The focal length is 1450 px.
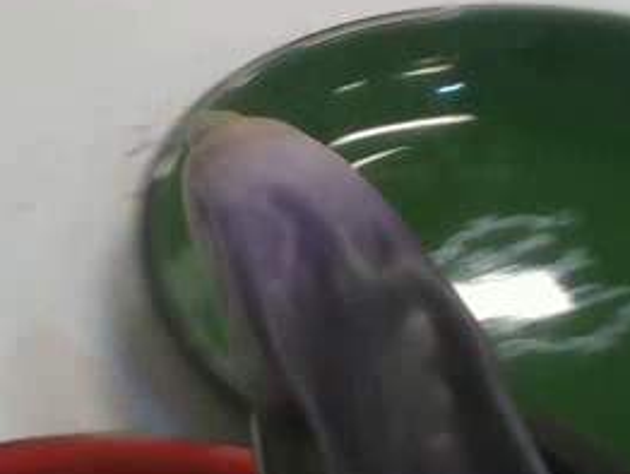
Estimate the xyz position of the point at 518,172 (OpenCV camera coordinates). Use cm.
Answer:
(6.5, -2.1, 47.8)

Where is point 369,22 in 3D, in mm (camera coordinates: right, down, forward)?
(18, -72, 493)

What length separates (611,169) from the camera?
47.9 cm

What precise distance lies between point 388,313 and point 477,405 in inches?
0.59

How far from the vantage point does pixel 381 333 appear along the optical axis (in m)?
0.172

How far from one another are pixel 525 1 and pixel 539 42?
3.11 inches

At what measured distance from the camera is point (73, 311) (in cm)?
42.4

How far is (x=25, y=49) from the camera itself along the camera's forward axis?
0.537 m

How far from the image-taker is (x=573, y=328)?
0.424 meters

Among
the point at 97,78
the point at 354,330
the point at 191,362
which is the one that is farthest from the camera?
the point at 97,78

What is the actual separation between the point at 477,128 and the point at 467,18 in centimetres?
3.9

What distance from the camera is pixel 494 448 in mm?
165

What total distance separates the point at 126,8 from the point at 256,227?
397 mm

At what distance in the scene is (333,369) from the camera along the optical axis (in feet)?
0.562

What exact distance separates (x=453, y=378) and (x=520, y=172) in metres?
0.314

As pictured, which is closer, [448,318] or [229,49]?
[448,318]

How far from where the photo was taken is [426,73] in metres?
0.495

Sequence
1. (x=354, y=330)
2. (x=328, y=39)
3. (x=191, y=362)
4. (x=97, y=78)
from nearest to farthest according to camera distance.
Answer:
(x=354, y=330)
(x=191, y=362)
(x=328, y=39)
(x=97, y=78)

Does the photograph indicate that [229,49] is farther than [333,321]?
Yes

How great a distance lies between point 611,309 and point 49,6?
0.255 metres

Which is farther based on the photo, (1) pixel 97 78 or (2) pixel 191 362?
(1) pixel 97 78

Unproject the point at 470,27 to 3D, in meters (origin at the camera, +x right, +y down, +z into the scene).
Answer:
(0.052, -0.071, 0.499)

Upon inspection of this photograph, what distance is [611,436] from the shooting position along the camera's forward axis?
39.2cm
